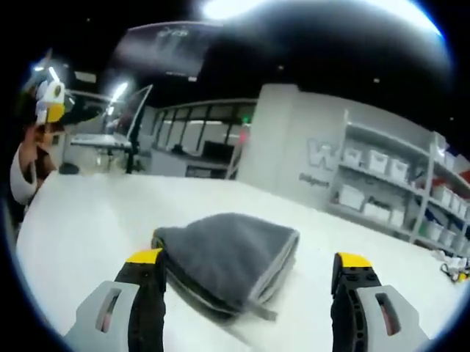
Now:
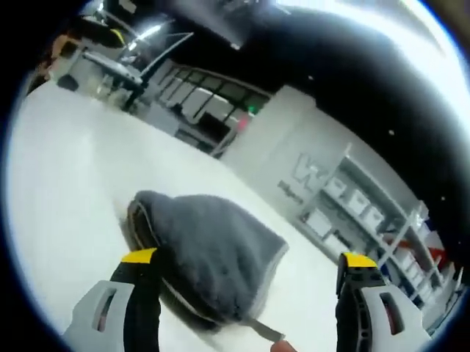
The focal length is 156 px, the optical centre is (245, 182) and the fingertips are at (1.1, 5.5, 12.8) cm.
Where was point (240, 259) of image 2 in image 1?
[242, 255]
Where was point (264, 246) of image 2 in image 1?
[270, 240]
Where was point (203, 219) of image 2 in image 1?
[209, 234]
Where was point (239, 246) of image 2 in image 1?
[241, 246]
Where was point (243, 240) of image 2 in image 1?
[245, 239]
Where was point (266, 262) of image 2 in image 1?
[275, 254]
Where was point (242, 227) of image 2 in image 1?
[246, 230]
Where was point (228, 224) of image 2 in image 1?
[232, 231]
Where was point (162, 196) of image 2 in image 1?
[173, 228]
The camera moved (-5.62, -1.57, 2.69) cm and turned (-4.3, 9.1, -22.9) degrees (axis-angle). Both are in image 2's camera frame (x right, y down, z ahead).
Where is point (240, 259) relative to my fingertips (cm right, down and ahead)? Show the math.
In image 1: (242, 255)
Lens distortion: small
Without the rotation = (242, 255) rotated by (4.3, -9.1, 22.9) degrees = (192, 232)
Shift in x = 192 - 240 = -48 px
Pixels from centre = 192 - 245 = -53 px
Depth = (focal length * move right - pixels from centre * move ahead) / shift = (156 * (-5.62) - (-53) * 2.69) / (-48) = (-876.72 - (-142.57)) / (-48) = -734.15 / (-48) = 15.3 cm
Right of the camera: about -0.5 cm
Down from the camera: about 8.3 cm
Offset = (right, down, depth) - fingertips = (-0.5, 8.3, 15.3) - (1.1, 5.5, 12.8) = (-1.6, 2.8, 2.5) cm
Is that point where the fingertips would close? no
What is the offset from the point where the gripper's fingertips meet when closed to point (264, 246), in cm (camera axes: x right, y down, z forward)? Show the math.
In image 1: (270, 240)
Lens distortion: small
Without the rotation = (270, 240) rotated by (4.3, -9.1, 22.9) degrees = (224, 227)
Shift in x = 224 - 264 = -40 px
Pixels from centre = 224 - 245 = -21 px
Depth = (focal length * move right - pixels from centre * move ahead) / shift = (156 * (-5.62) - (-21) * 2.69) / (-40) = (-876.72 - (-56.49)) / (-40) = -820.23 / (-40) = 20.5 cm
Right of the camera: about 2.6 cm
Down from the camera: about 9.0 cm
Offset = (right, down, depth) - fingertips = (2.6, 9.0, 20.5) - (1.1, 5.5, 12.8) = (1.5, 3.5, 7.7) cm
Is that point where the fingertips would close? no
